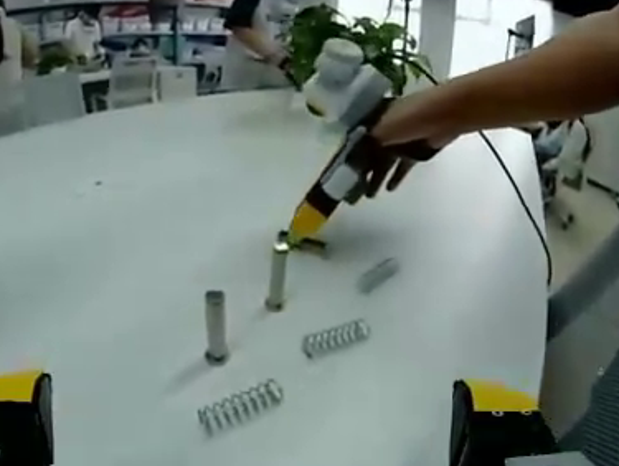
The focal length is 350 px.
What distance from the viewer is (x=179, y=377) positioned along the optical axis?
0.676 feet

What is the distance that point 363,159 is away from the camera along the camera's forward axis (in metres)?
0.31

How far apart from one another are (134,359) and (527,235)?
517 millimetres

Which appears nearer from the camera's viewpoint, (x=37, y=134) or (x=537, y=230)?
(x=537, y=230)

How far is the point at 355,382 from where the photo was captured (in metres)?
0.22

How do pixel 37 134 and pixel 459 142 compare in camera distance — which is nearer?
pixel 37 134

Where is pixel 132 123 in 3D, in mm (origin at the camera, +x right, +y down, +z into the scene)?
(-461, -291, 805)

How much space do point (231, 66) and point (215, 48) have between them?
3.22 m

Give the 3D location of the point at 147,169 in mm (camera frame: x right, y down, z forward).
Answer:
(-261, -103, 517)

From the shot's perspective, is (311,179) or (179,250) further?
(311,179)

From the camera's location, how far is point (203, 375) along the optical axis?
0.21 m

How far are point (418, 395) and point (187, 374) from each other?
15.8 cm

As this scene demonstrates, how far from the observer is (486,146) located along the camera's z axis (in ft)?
3.17

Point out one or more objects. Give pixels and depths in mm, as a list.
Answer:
- springs (240, 408): 191 mm
- pins (215, 324): 206 mm

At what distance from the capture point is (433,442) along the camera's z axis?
7.20 inches

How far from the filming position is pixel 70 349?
7.97 inches

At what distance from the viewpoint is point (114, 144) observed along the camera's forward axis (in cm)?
63.5

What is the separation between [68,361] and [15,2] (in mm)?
4747
